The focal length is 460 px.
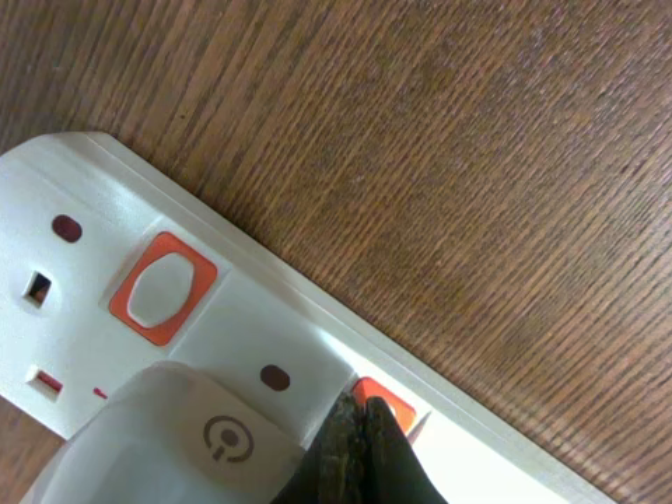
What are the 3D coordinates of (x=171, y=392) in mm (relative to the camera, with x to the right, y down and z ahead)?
(-30, 26, 86)

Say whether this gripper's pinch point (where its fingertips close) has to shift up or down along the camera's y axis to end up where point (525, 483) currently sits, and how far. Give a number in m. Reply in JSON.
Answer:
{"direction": "down", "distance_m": 0.019}

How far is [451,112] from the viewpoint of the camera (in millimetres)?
103

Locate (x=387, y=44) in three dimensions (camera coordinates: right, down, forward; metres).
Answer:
(0.012, -0.047, 0.102)

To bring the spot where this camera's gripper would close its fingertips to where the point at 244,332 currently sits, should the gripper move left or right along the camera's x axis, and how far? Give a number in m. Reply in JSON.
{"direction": "left", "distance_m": 0.026}

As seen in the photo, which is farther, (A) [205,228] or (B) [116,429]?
(A) [205,228]

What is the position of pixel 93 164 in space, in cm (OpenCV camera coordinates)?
(-5.3, -1.9, 10.2)

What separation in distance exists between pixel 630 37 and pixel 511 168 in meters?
0.036

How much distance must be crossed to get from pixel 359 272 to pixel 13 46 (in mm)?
108

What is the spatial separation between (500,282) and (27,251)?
4.37 inches

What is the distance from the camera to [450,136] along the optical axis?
0.105 metres

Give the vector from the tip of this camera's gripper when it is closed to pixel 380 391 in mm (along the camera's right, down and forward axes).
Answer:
(5, -3, 7)

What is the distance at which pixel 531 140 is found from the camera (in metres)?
0.101

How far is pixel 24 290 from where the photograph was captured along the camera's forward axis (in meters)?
0.109

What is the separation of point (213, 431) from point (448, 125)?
0.266ft

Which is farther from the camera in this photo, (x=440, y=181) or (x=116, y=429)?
(x=440, y=181)

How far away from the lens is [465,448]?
0.101m

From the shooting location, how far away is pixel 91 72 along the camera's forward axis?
0.392 feet

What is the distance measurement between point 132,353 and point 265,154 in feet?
0.185

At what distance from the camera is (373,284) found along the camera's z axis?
119 mm

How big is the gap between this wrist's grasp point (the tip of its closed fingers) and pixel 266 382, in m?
0.023

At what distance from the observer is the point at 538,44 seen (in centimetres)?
9.6

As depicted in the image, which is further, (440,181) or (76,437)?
(440,181)

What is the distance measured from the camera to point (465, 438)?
0.101m
